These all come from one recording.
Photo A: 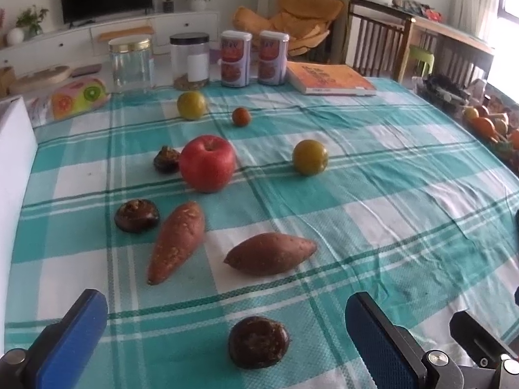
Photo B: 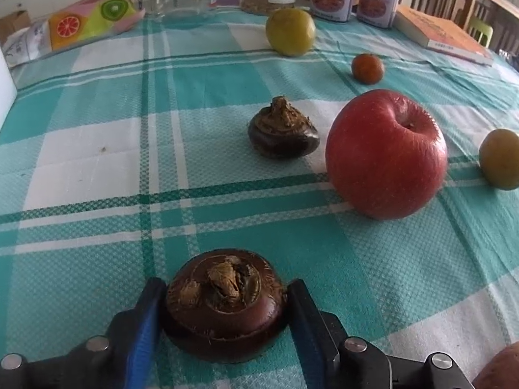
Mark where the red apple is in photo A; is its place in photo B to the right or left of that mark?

right

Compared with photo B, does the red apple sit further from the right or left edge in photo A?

right

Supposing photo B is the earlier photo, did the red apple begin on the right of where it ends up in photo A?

yes

